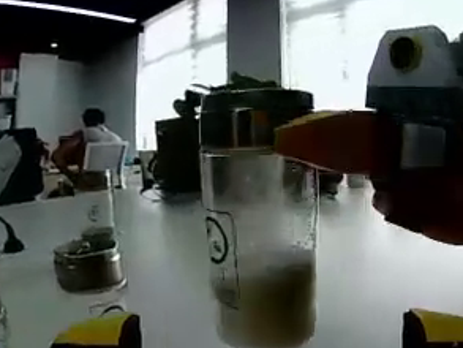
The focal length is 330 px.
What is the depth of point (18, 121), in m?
3.67
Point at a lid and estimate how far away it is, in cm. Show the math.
Position in the image: (237, 117)
Opposite edges: (199, 118), (293, 118)
Size in the image = 293 − 199 = 94 px
Actual size ≈ 3.9 cm
Distance from the camera = focal length × actual size / size in the image = 330 × 3.9 / 94 = 13.7 cm
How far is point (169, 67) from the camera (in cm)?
368.9
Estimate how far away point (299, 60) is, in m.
2.67
